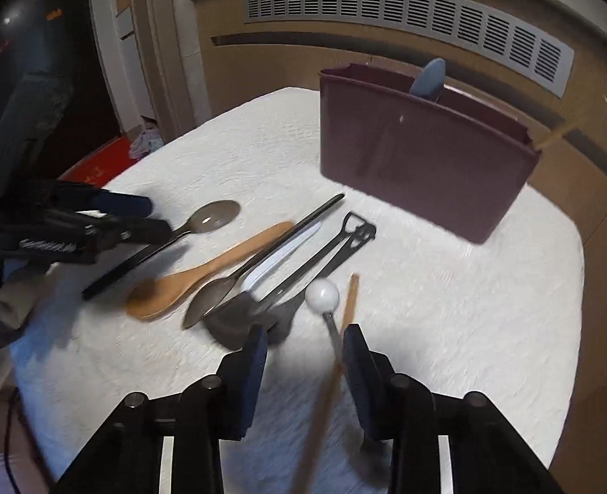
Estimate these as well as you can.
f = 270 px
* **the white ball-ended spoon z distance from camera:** 16.1 cm
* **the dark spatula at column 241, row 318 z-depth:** 15.0 cm
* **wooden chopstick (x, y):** column 329, row 386
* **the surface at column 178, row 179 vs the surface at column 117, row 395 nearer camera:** the surface at column 117, row 395
